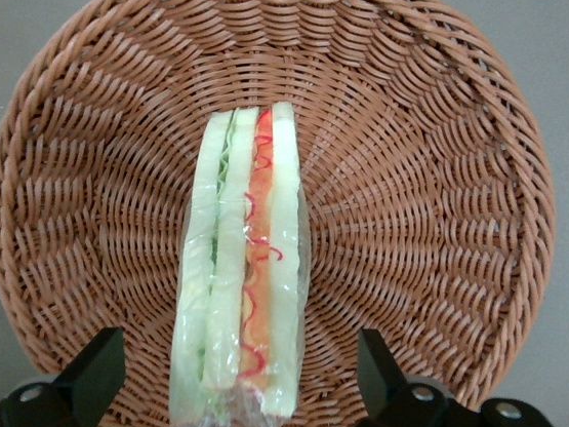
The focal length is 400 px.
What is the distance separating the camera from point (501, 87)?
7.42 inches

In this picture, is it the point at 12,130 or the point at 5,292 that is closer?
the point at 12,130

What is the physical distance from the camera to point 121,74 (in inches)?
8.32

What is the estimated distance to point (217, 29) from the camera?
210 millimetres

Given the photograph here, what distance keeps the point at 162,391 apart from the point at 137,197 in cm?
12.5

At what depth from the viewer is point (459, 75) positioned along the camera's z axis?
19.1 cm

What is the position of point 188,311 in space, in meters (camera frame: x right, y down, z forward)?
(-0.038, 0.038, 0.156)

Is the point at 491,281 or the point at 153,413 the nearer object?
the point at 491,281

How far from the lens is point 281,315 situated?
0.504 ft

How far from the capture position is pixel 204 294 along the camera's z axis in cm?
15.7

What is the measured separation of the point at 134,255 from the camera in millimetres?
250

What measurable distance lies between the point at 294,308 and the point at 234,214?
47mm

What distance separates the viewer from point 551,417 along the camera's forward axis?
28.8cm

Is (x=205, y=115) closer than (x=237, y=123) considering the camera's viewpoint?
No

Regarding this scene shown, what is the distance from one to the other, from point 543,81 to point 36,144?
0.954 ft

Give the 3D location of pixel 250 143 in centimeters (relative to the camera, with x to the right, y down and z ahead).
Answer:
(-1.6, -3.3, 18.4)
